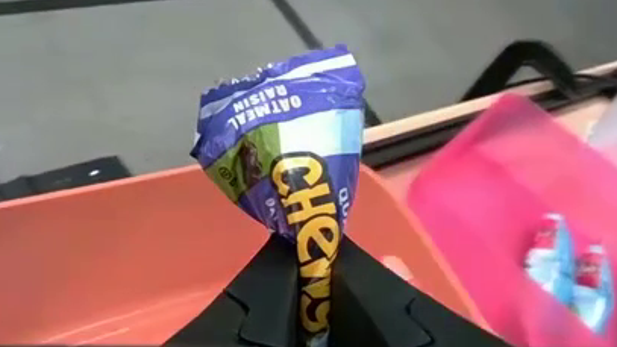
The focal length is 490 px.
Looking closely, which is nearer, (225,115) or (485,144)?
(225,115)

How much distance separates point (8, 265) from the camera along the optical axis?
0.645 ft

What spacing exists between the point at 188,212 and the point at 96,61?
1520mm

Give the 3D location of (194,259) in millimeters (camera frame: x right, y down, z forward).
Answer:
(-65, 49, 275)

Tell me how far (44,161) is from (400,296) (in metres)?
1.413

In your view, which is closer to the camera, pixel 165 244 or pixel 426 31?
pixel 165 244

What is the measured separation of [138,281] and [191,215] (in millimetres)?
50

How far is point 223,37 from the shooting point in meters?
1.871

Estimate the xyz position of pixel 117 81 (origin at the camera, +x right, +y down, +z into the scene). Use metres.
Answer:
(-0.623, -0.301, 1.545)

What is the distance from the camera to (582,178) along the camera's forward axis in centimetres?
47.8

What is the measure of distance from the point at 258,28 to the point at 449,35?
1.120 meters

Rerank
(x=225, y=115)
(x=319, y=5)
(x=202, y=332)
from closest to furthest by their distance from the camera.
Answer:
(x=202, y=332) < (x=225, y=115) < (x=319, y=5)

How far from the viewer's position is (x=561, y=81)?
610 mm

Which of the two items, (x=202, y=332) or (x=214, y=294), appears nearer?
(x=202, y=332)

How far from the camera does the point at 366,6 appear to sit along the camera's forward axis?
8.222ft

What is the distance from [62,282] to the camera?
8.82 inches

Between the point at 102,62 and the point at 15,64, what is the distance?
0.260m

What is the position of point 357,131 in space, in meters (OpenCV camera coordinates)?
(0.009, -0.009, 0.100)

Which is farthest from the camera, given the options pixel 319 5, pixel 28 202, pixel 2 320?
pixel 319 5

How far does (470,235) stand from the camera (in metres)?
0.356

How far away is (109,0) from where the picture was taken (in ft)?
5.851

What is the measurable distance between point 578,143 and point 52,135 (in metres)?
1.309

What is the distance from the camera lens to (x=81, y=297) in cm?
23.9
